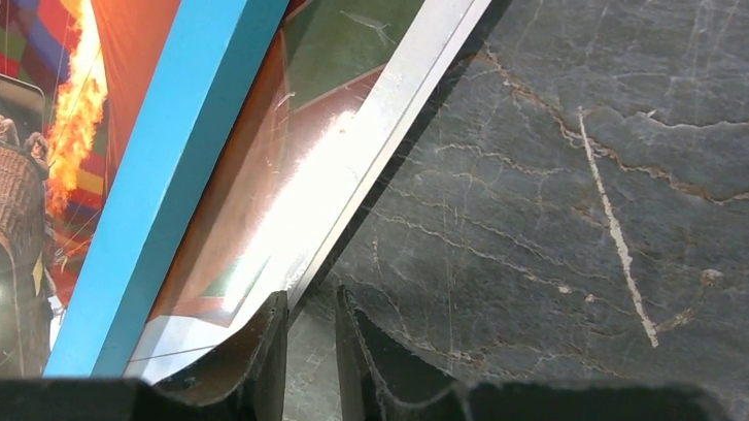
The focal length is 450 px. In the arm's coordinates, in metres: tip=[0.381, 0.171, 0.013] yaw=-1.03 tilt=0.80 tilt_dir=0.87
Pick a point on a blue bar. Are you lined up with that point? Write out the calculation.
Blue bar: pixel (220, 35)
Going straight down, the gripper lands at: (319, 294)
Error right in the picture: about -0.020 m
Error up in the picture: about 0.080 m
Picture right, in the arm's axes = (cos(yaw), sin(yaw)) = (cos(-1.03), sin(-1.03)) = (0.515, -0.857)
Picture up, in the arm's axes = (-sin(yaw), cos(yaw)) = (0.857, 0.515)
Move = error right * picture right + error up * picture up = -0.020 * (0.515, -0.857) + 0.080 * (0.857, 0.515) = (0.058, 0.058) m
Target = tip + move = (0.381, 0.171) + (0.058, 0.058) = (0.439, 0.229) m
Length of the move = sqrt(0.058^2 + 0.058^2) = 0.082 m
Lined up (within 0.02 m)? 0.082 >= 0.02, so no
